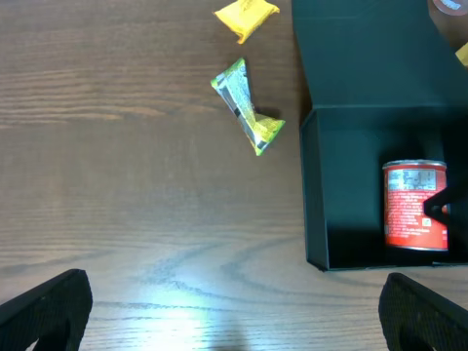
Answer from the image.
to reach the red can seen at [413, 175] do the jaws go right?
Yes
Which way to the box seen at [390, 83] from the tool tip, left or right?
Right
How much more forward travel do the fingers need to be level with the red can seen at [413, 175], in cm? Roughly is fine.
Approx. 26 centimetres
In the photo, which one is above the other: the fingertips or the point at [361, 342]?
The fingertips
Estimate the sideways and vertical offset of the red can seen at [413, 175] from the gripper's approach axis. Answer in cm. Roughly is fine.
Right 21 centimetres / down 9 centimetres
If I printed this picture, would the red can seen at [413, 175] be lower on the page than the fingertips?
No
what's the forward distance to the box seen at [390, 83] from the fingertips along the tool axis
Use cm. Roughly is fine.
Approx. 31 centimetres
